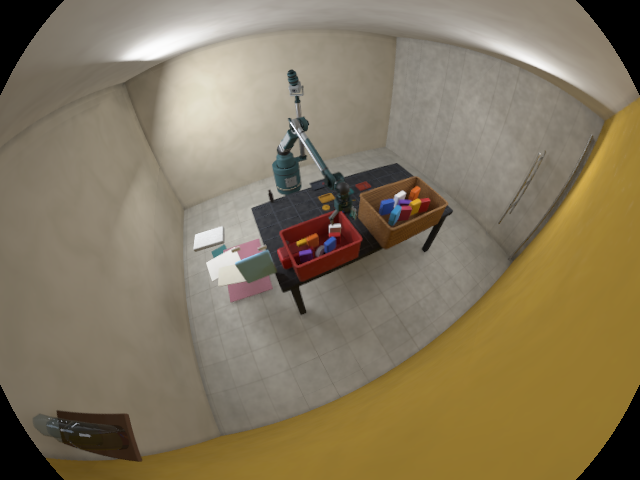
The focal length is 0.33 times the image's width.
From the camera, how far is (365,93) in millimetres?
3109

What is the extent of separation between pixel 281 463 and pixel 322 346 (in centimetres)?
158.5

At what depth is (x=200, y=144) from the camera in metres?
2.607

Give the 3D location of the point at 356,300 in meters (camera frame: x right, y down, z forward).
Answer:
(0.387, 0.641, 2.158)

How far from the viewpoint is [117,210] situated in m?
1.262

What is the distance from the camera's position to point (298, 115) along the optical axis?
181.2 cm

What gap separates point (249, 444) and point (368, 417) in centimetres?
72.0

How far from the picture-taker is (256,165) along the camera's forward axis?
3.344 m

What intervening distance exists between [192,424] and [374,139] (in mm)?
5158

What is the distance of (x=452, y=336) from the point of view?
1.138 m

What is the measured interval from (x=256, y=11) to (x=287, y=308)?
2586 mm

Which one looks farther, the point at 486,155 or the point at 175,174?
the point at 175,174

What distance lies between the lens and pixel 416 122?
313.8cm

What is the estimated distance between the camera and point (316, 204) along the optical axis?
2.042m

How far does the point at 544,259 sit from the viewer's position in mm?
621

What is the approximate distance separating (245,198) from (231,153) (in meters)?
0.784

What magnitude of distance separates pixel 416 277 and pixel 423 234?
71.0cm

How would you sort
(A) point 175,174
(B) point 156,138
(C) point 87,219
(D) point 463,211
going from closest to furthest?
(C) point 87,219
(B) point 156,138
(A) point 175,174
(D) point 463,211

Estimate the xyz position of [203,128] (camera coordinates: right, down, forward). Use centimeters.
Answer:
(-169.5, -162.2, 245.8)

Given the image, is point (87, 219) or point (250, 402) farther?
point (250, 402)

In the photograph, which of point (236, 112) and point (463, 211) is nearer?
point (236, 112)

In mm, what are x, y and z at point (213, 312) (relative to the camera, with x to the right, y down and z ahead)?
(-1210, 824, 2098)

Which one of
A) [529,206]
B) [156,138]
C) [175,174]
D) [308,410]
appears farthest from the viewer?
[175,174]
